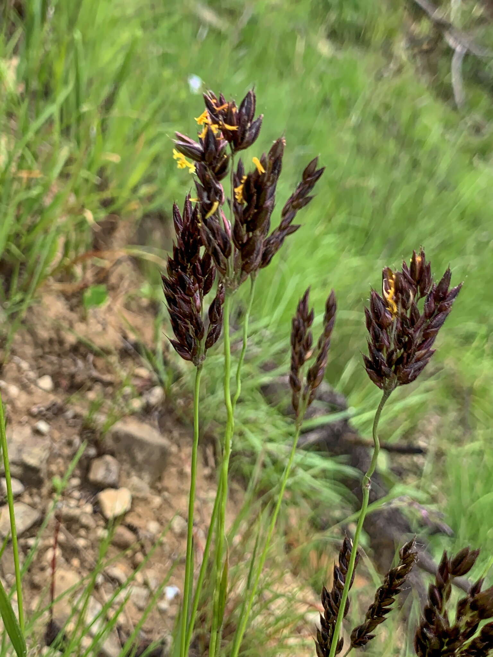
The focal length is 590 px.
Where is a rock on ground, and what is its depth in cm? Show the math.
Location: (139, 447)
Edges: (113, 425), (163, 470)
Apparent span = sqrt((163 - 113)^2 + (470 - 425)^2) = 67 px
True span: about 3.9 cm
Distance = focal length * true span / apparent span = 590 * 3.9 / 67 = 34.3 cm
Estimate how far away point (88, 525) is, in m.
0.30
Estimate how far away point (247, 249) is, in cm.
14.4
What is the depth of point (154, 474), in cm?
34.5
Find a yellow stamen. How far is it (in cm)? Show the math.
Location: (390, 294)
Edges: (389, 275), (393, 316)
Apparent span = sqrt((393 - 389)^2 + (316 - 275)^2) = 41 px
True span: about 1.1 cm
Distance = focal length * true span / apparent span = 590 * 1.1 / 41 = 15.8 cm
